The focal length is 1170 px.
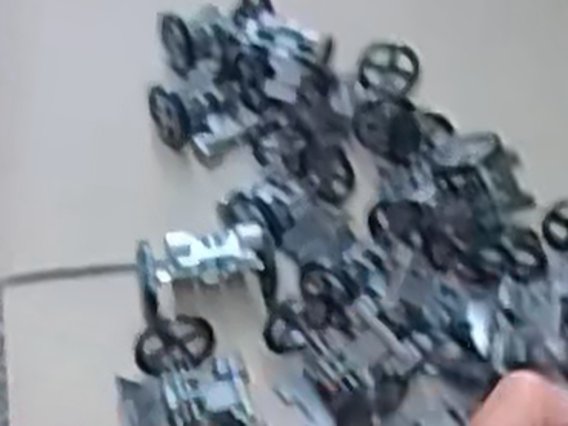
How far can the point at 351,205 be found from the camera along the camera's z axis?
0.455 meters

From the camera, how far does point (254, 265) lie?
41.8cm

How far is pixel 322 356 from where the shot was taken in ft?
1.266

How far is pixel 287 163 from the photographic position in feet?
1.542

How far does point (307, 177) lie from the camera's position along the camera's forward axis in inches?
18.06

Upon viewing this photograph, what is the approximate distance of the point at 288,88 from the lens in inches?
18.68

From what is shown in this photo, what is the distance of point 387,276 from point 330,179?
55mm

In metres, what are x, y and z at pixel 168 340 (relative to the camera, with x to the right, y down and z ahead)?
(-0.039, 0.043, 0.392)

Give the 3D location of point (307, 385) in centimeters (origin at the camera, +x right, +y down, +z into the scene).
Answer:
(0.8, 5.9, 39.9)

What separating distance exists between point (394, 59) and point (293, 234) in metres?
0.102

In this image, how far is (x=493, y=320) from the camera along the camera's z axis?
0.398 m

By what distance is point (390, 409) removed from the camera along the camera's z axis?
0.376 meters

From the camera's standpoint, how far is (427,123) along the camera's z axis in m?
0.473

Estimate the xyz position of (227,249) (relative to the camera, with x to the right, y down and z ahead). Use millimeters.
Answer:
(-20, 13, 405)
